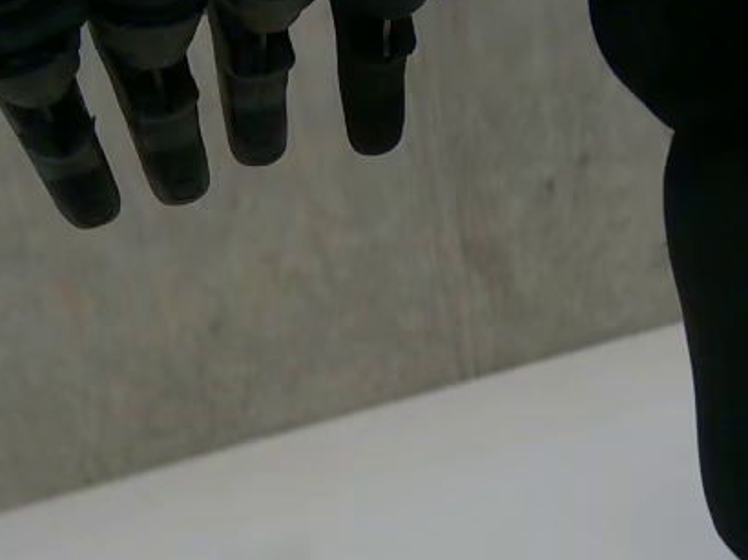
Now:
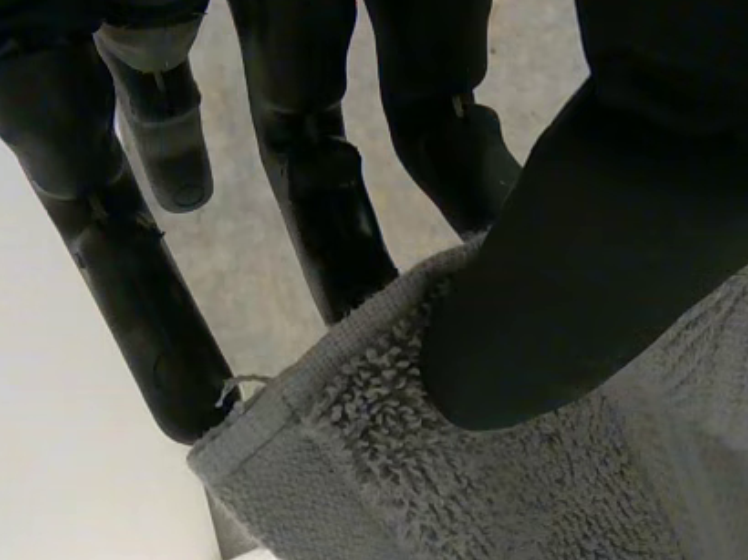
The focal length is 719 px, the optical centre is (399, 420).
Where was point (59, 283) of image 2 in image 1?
out of view
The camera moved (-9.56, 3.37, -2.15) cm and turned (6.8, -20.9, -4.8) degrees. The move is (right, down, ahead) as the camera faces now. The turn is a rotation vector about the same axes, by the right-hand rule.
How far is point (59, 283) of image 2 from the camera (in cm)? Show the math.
In image 1: out of view, so can't triangulate
Depth ≈ 48.2 cm
